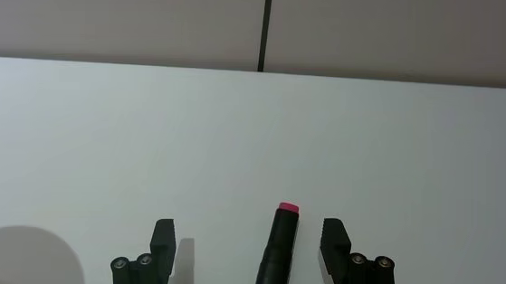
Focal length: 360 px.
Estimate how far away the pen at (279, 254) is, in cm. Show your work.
True size ≈ 1.5 cm
Edges: (264, 251), (291, 257)
Apparent size = √((291 − 264)² + (257 − 251)²) = 28 px
Distance = focal length × true size / apparent size = 360 × 1.5 / 28 = 19.3 cm
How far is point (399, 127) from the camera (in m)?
0.262
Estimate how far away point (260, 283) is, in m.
0.185
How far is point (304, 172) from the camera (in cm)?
23.7
